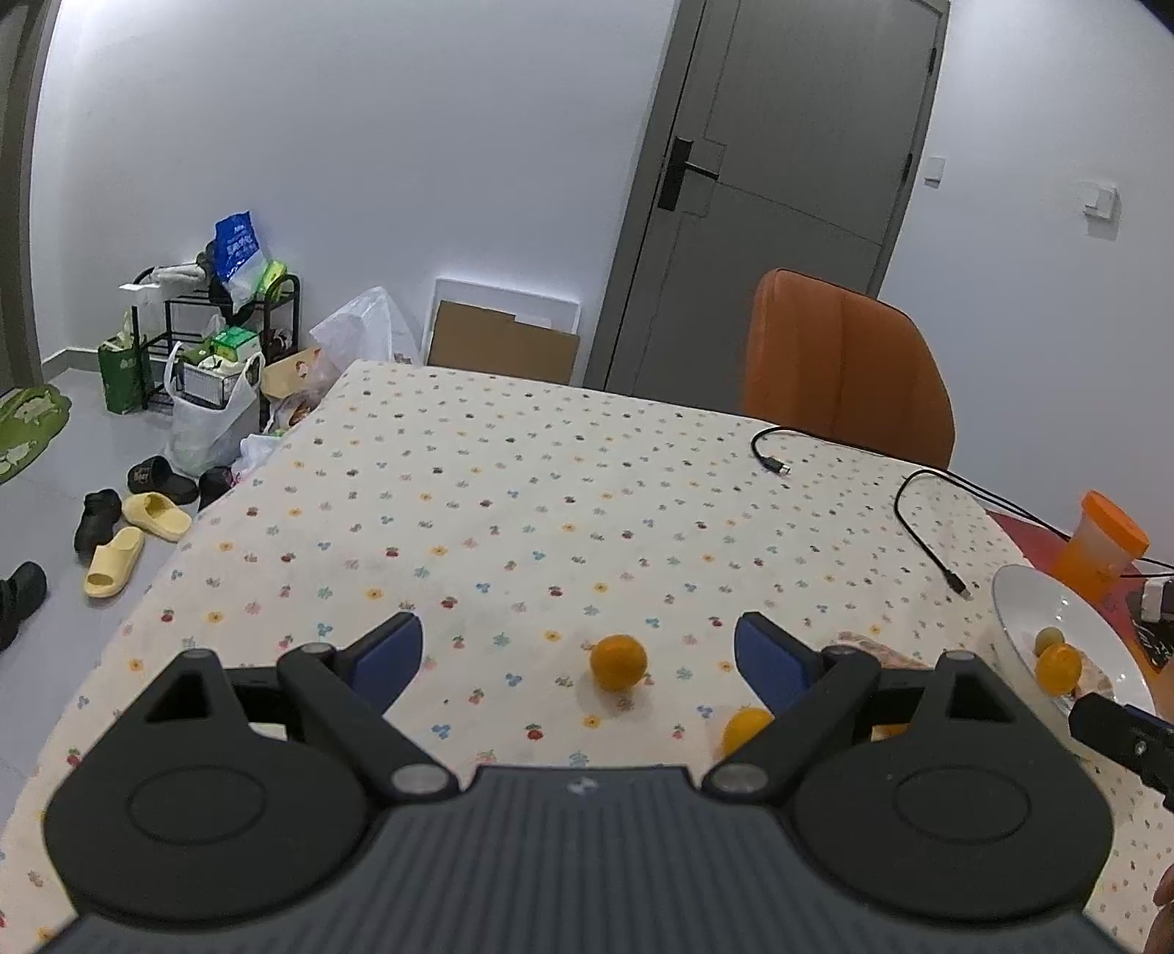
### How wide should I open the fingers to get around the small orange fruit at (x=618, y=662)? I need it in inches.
1.0

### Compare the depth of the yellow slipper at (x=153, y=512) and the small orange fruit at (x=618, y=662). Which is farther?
yellow slipper

